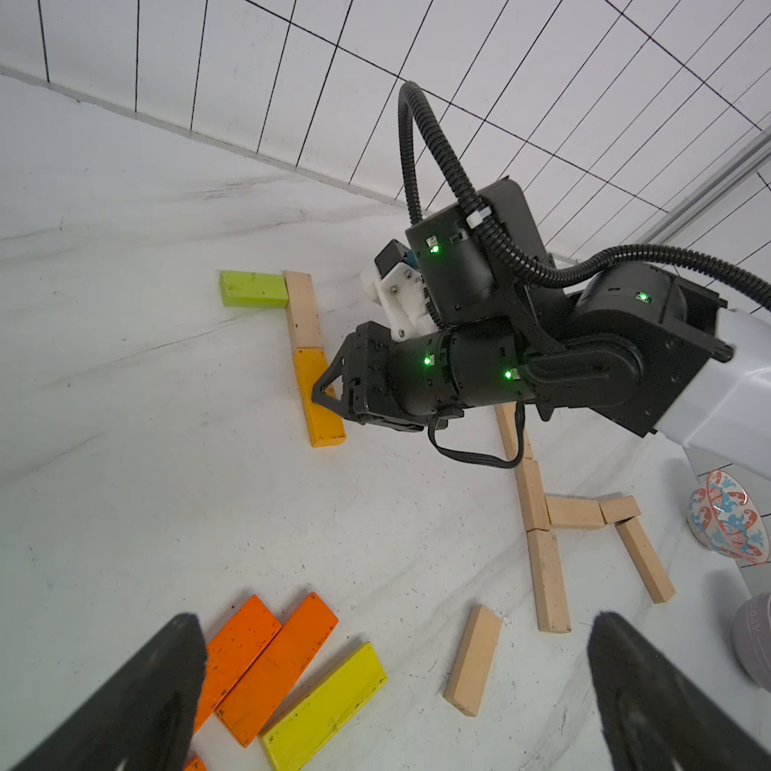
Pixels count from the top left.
How far must the jaws travel forward to reach the level of the yellow block at x=324, y=708? A rough figure will do. Tell me briefly. Answer: Approx. 11 cm.
Please say whether the yellow block at x=324, y=708 lies to the right of the robot's hand. Answer: No.
How far vertically does the yellow block at x=324, y=708 sit from the gripper's forward line, in the gripper's own frame? A rough figure will do. Tell me briefly. Answer: Just 23 cm down.
